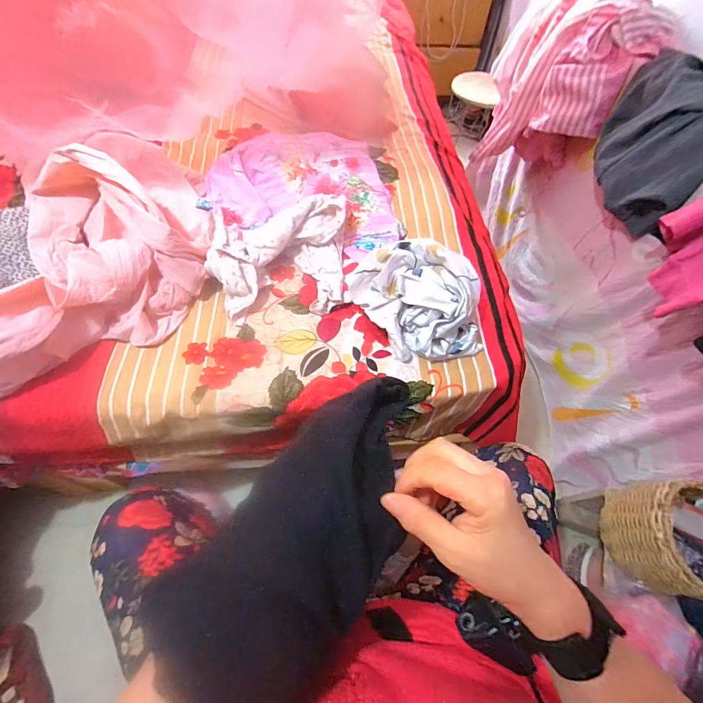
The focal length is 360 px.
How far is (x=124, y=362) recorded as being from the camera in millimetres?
554

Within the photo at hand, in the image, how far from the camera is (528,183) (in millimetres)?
1048

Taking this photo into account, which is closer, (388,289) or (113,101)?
(388,289)

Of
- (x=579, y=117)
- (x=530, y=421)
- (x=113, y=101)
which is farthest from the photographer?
(x=530, y=421)

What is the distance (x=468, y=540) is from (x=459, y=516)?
16mm

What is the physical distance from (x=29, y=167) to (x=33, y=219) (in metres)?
0.161

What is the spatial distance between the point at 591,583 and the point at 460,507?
809 millimetres

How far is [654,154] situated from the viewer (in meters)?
0.643

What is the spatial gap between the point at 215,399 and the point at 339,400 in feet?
0.613

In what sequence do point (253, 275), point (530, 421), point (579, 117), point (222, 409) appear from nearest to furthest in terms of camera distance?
point (222, 409) → point (253, 275) → point (579, 117) → point (530, 421)

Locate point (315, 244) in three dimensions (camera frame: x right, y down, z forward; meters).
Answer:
(-0.066, -0.197, 0.662)

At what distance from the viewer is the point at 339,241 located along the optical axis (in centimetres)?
64.8

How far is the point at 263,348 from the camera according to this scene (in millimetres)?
584

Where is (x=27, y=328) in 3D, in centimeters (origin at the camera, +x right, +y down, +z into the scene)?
(-43.2, -3.1, 48.0)

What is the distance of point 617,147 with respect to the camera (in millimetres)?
688

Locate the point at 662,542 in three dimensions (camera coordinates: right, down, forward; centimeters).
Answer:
(48.6, 29.9, 56.2)

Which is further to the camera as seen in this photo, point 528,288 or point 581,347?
point 528,288

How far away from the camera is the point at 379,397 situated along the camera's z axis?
0.565m

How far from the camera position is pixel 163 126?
82.6 cm

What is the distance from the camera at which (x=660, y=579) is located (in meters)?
0.573

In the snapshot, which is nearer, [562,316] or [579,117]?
[579,117]

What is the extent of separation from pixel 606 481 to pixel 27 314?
109.3cm

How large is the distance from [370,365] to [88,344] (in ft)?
1.450
